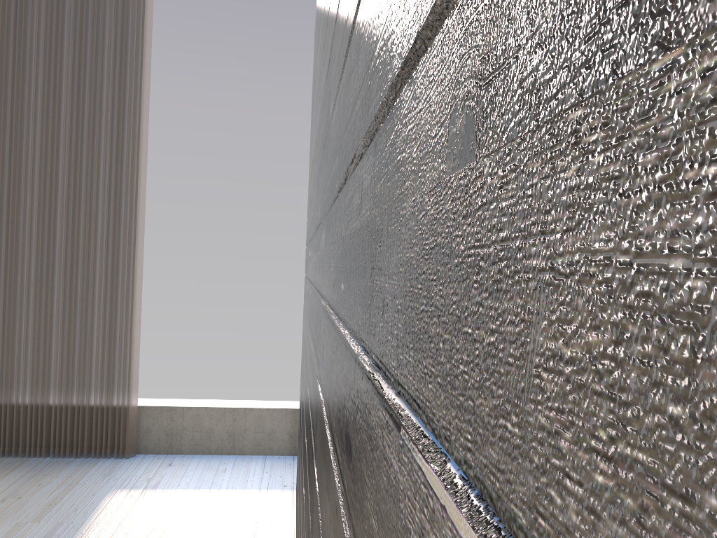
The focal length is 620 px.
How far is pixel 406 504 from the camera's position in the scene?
0.68ft

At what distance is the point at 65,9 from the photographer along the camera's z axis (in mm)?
3225

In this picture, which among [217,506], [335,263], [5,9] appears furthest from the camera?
[5,9]

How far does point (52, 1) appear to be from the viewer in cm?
321

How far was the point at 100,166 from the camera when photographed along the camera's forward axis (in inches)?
128

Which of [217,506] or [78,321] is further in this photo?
[78,321]

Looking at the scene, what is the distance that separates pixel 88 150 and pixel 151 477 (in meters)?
1.69

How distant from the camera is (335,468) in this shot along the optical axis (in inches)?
21.8

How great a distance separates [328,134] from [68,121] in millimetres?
2774

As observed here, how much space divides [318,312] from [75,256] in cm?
261

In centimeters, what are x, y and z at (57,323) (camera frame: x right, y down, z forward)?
(-156, 28, 322)

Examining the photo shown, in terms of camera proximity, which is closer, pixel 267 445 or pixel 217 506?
pixel 217 506

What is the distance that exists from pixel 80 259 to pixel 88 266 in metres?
0.06

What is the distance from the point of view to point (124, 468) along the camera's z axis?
3.10 metres

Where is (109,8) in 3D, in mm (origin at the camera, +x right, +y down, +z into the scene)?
(-1295, -1353, 3230)

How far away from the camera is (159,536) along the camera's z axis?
92.9 inches

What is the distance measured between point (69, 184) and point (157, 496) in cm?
164

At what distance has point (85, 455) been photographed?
3.23 m

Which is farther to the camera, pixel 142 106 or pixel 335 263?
pixel 142 106

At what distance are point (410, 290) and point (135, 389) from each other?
3.36 metres

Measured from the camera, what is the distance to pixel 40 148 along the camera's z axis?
3199 mm

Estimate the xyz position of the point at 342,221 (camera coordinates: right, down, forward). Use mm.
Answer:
(-15, -43, 569)

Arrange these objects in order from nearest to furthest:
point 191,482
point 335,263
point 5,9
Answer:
1. point 335,263
2. point 191,482
3. point 5,9
